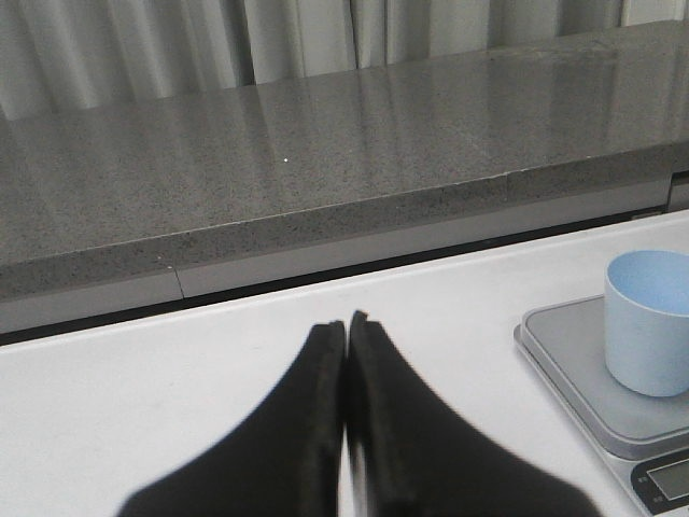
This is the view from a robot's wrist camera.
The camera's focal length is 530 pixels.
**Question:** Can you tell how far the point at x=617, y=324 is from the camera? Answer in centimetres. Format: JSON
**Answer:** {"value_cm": 36.0}

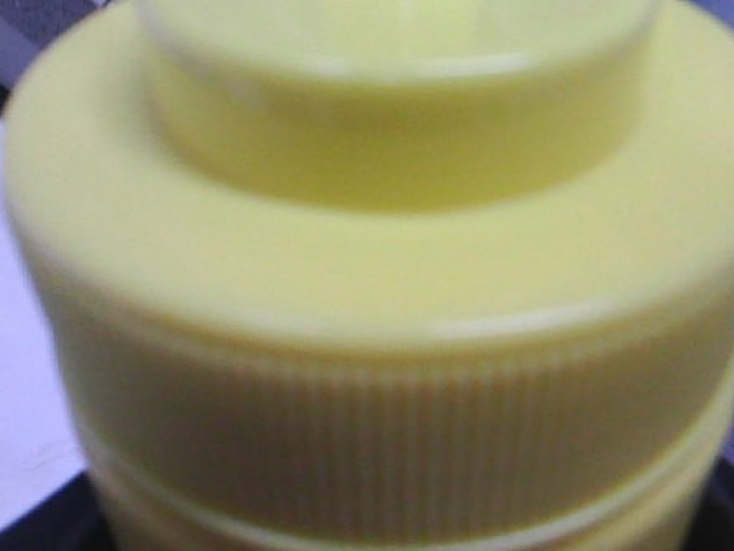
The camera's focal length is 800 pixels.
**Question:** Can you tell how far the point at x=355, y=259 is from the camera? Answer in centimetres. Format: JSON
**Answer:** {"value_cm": 5.2}

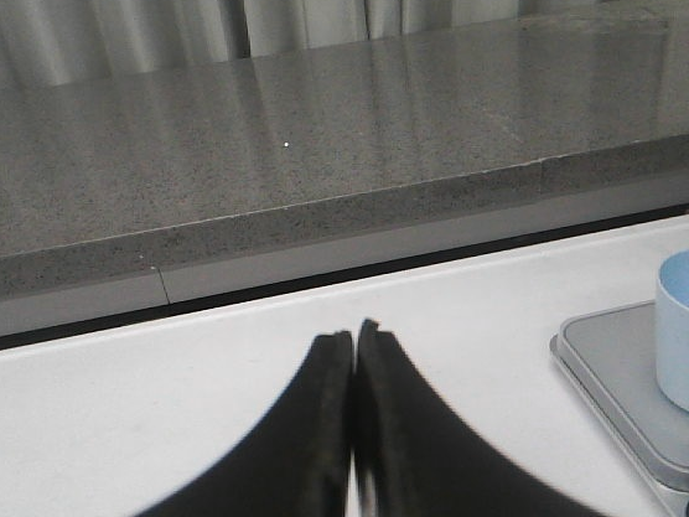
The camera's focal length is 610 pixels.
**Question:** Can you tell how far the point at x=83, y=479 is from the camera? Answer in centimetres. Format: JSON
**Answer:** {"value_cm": 43.6}

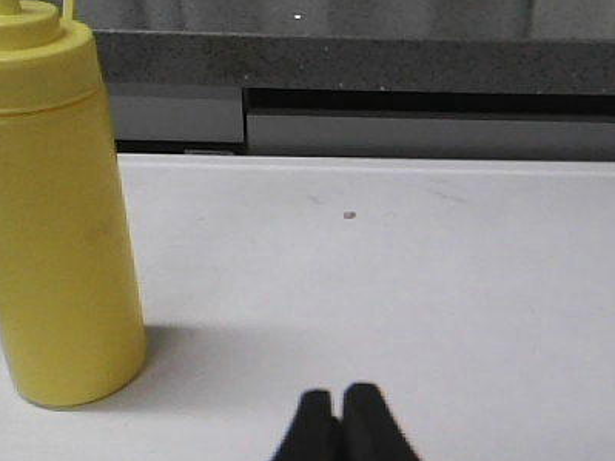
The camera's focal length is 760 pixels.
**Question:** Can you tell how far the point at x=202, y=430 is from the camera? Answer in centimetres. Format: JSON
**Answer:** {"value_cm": 33.6}

